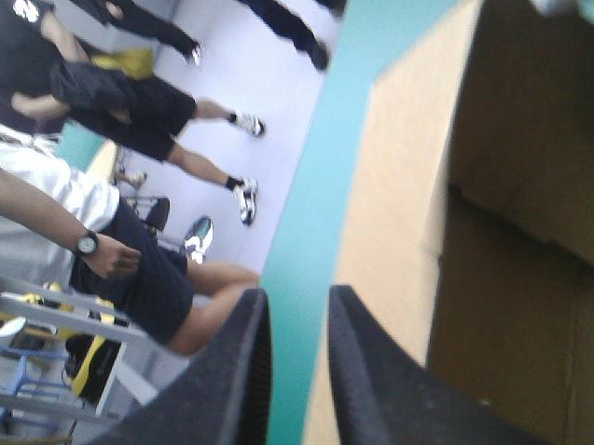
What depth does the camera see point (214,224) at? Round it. 3.41 meters
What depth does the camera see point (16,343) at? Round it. 4.24 meters
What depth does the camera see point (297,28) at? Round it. 2.62 meters
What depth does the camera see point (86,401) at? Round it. 3.56 meters
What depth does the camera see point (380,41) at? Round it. 0.74 meters
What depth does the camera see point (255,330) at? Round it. 0.09 meters
